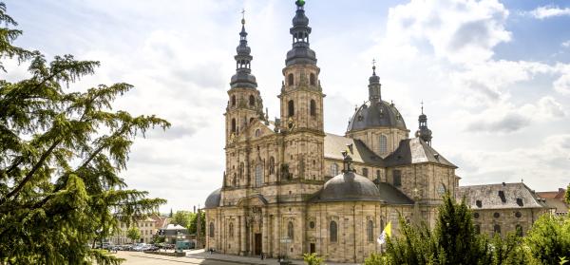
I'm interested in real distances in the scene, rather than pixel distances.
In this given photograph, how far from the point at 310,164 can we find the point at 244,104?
13.3 metres

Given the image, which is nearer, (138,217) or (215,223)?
(138,217)

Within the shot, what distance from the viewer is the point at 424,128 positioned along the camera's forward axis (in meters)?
74.6

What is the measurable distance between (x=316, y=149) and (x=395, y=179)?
14322mm

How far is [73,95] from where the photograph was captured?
14977mm

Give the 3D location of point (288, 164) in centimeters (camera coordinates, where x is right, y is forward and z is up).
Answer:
(35, 5206, -337)

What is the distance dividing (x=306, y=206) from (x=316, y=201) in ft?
5.32

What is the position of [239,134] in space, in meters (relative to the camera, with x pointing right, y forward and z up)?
(-5.28, 58.38, -0.22)

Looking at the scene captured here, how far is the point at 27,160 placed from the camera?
14.2 meters

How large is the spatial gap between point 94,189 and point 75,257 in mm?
2204

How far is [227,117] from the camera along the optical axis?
61.6m

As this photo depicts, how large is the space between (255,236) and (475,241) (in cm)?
4548

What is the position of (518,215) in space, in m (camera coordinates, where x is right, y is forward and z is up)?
(30.88, 66.06, -10.94)

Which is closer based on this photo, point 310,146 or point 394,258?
point 394,258

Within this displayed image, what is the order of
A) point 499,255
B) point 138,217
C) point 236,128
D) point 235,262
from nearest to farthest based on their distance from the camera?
point 499,255
point 138,217
point 235,262
point 236,128

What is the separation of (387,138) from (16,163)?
5421 centimetres

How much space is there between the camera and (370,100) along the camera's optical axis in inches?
2665

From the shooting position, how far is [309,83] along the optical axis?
53.0 metres

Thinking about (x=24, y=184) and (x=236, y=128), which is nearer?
(x=24, y=184)

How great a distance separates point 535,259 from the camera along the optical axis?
12641 mm

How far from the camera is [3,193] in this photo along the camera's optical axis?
14547 millimetres

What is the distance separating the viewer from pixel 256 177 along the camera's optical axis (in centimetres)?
5616

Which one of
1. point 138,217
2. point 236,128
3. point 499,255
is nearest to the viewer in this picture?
point 499,255
